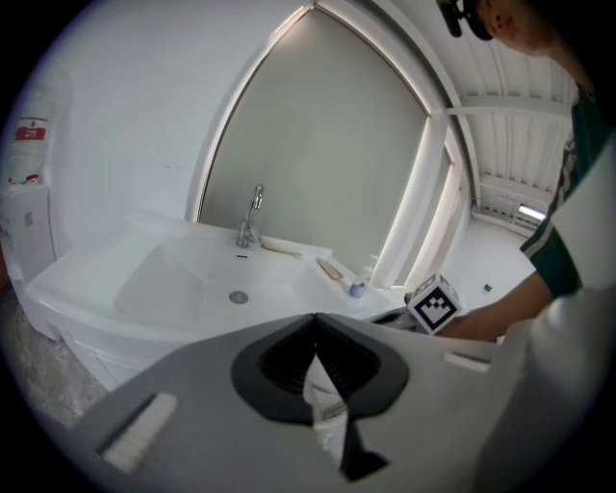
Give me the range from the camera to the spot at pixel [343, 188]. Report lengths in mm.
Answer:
924 millimeters.
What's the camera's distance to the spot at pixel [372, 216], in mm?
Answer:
1156 millimeters.
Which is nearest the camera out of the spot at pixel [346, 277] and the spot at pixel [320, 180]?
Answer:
The spot at pixel [346, 277].
